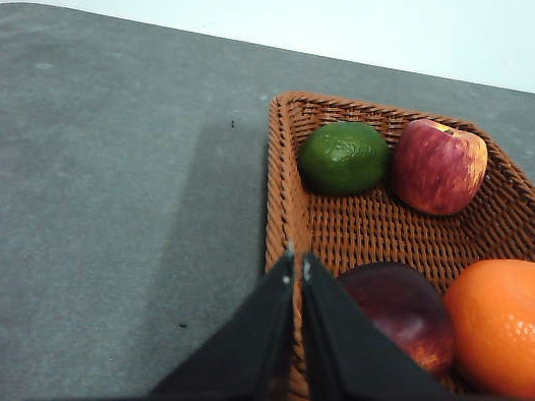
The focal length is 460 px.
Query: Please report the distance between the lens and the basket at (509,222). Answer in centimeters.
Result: 33.6
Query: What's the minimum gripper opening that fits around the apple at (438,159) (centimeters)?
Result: 6.8
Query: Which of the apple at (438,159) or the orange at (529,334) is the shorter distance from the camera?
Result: orange
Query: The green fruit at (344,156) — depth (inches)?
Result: 13.5
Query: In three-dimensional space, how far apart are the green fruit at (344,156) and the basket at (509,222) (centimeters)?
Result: 12.8
